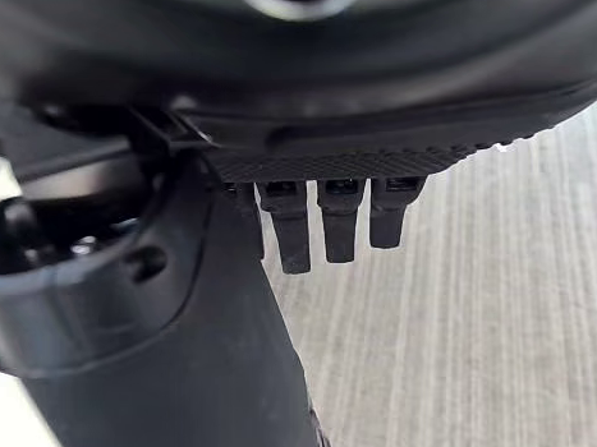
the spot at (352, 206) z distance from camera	14 centimeters
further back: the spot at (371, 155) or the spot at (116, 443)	the spot at (371, 155)
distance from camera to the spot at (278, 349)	8 centimeters
